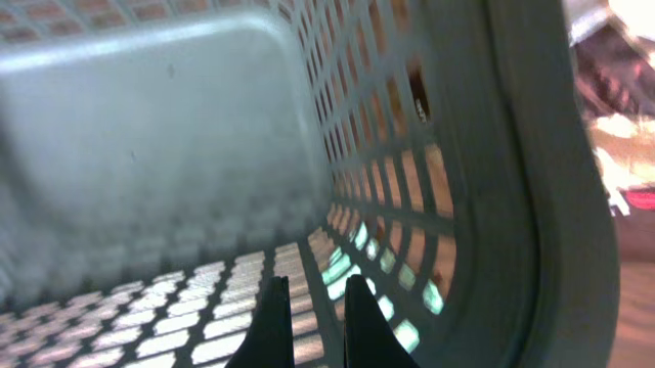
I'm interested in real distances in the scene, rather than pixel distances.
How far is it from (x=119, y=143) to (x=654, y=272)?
60.6 centimetres

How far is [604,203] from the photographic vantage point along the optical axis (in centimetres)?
8.5

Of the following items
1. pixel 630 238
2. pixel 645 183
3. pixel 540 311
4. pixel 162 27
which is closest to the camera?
pixel 540 311

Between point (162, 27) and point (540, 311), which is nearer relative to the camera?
point (540, 311)

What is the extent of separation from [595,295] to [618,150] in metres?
0.175

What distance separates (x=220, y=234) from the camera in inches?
12.49

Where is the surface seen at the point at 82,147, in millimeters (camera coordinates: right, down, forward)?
(-226, -32, 307)

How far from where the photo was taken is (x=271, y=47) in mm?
316

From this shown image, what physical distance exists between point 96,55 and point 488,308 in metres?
0.367

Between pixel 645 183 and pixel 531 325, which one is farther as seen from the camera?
pixel 645 183

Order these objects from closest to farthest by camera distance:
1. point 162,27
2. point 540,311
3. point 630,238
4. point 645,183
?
point 540,311
point 645,183
point 630,238
point 162,27

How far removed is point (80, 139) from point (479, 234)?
1.134 ft

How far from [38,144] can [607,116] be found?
1.457 ft

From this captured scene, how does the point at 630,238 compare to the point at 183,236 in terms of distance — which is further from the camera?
the point at 183,236

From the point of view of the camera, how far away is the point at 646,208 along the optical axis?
8.37 inches

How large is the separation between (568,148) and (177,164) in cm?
30.5

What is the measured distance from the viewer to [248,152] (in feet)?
1.049

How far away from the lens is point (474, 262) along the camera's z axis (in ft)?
0.376

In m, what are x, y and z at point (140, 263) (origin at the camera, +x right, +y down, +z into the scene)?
(-0.173, 0.076, 0.311)

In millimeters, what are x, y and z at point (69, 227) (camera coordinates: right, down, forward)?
(-237, 42, 306)

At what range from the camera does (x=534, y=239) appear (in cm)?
9.1

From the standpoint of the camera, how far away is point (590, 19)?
0.179 m

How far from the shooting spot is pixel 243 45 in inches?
12.33
